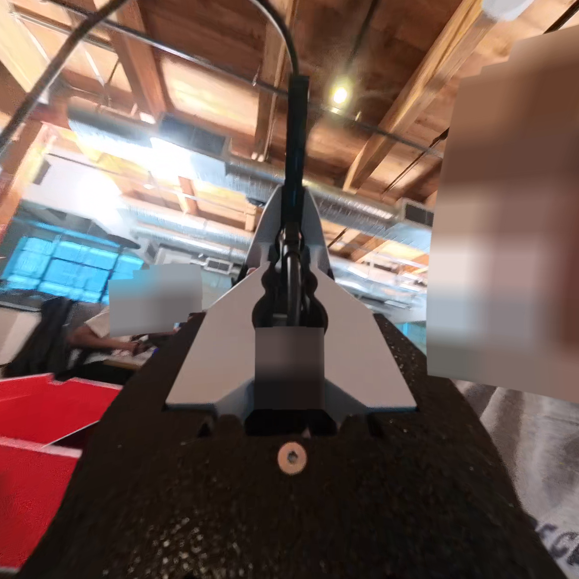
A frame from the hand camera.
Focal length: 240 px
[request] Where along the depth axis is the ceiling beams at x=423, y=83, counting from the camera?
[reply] Approx. 192.6 cm
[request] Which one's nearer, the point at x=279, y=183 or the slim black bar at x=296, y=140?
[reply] The slim black bar at x=296, y=140
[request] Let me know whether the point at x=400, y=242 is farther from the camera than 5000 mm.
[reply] No
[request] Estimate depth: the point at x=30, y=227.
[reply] Approx. 423.4 cm
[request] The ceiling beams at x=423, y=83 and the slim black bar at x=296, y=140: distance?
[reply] Approx. 260.3 cm
